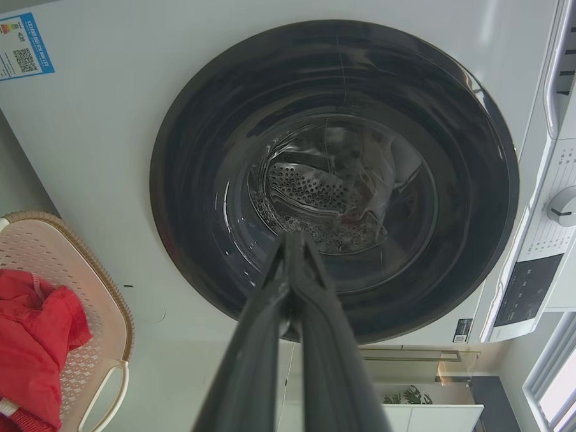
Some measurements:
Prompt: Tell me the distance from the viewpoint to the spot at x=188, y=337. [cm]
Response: 60.0 cm

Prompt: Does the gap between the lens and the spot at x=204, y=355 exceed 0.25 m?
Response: yes

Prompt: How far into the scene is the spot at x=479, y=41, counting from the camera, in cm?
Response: 33.2 cm

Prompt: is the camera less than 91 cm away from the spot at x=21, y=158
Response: yes

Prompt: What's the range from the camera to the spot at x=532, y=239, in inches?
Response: 18.6 in

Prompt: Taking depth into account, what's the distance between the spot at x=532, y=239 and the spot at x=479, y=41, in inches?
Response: 12.7 in

